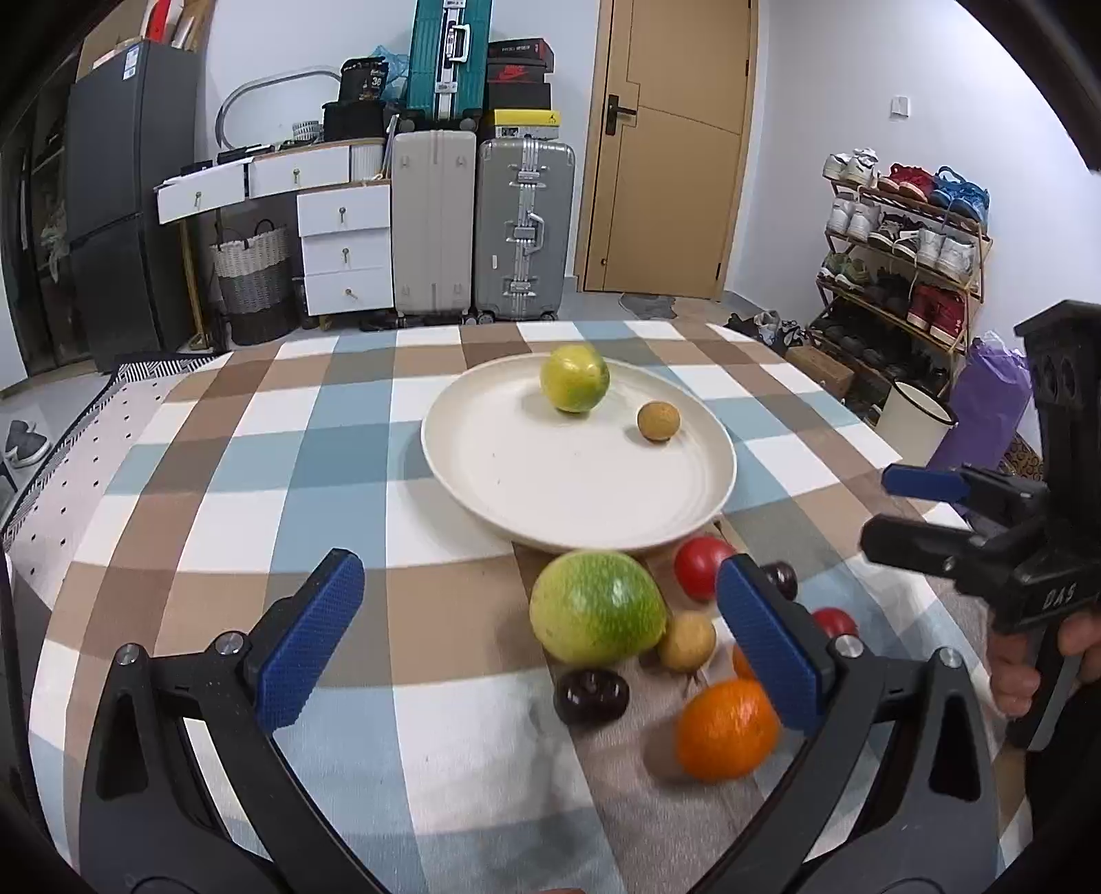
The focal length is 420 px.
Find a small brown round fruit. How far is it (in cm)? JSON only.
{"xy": [659, 420], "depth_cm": 27.3}
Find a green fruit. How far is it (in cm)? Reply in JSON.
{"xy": [598, 609], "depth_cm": 13.7}
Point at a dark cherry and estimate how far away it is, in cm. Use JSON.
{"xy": [586, 696], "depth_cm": 12.6}
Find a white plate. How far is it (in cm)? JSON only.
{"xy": [559, 482], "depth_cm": 25.1}
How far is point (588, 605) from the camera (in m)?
0.14
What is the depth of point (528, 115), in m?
1.24
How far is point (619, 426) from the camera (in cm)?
30.3
